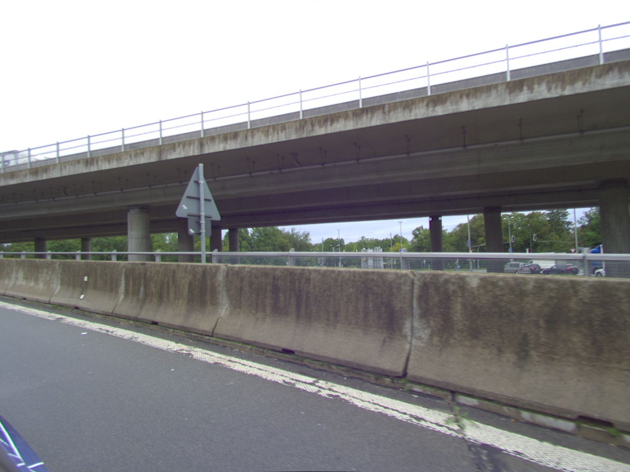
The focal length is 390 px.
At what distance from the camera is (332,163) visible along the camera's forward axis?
17.3 metres

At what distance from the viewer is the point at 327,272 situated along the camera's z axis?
4488mm

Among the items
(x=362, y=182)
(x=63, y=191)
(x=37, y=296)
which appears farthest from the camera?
(x=63, y=191)

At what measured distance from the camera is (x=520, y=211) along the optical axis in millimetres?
34538

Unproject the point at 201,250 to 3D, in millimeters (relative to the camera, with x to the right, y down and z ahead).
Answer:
(-2240, 281, 7740)

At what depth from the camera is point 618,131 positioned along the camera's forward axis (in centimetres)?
1207

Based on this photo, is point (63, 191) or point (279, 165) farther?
point (63, 191)

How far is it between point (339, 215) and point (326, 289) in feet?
75.4

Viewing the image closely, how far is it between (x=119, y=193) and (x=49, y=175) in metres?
3.56

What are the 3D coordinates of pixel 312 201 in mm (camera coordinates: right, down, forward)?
(-187, -2211, 26052)

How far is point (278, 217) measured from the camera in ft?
111

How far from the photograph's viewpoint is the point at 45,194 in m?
23.4

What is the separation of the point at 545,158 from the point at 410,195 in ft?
31.6

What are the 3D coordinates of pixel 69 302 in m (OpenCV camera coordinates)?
(-5.32, 1.40, 8.55)

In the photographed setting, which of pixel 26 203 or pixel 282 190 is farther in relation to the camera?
pixel 26 203

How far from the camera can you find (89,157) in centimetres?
2114

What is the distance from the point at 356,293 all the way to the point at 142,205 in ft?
89.9

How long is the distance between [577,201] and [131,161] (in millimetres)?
27615

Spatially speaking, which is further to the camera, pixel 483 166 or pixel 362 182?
pixel 362 182

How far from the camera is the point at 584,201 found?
26.5 m

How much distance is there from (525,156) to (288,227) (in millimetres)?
31503

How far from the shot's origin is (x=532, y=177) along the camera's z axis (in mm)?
20807

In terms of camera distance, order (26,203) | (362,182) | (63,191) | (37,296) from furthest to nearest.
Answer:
(26,203), (63,191), (362,182), (37,296)
